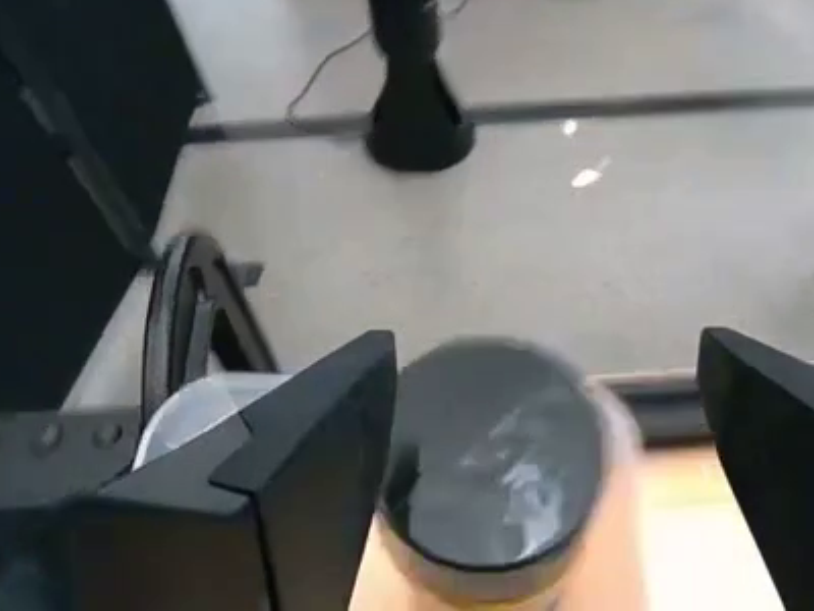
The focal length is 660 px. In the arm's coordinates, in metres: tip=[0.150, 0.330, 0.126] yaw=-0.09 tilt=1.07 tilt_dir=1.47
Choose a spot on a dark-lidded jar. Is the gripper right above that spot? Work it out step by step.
Dark-lidded jar: at (493, 469)
Spot straight below the gripper: (521, 471)
Offset right in the image ~ -0.006 m
Offset up in the image ~ 0.000 m
Image right, in the arm's axes = (cos(yaw), sin(yaw)) = (cos(-0.09), sin(-0.09)) = (0.996, -0.090)
Image up, in the arm's axes = (-sin(yaw), cos(yaw)) = (0.090, 0.996)
Move = offset right * image right + offset up * image up = -0.006 * (0.996, -0.090) + 0.000 * (0.090, 0.996) = (-0.006, 0.001) m
Goal = tip + move = (0.150, 0.330) + (-0.006, 0.001) = (0.144, 0.331) m
Distance to move = sqrt((-0.006)**2 + 0.001**2) = 0.006 m
Lined up (within 0.02 m)? 0.006 < 0.02, so yes
